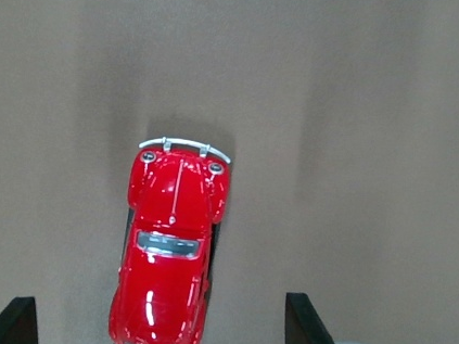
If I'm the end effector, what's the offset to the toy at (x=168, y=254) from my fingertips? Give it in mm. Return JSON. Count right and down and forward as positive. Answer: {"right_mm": 1, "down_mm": -15, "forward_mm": 13}
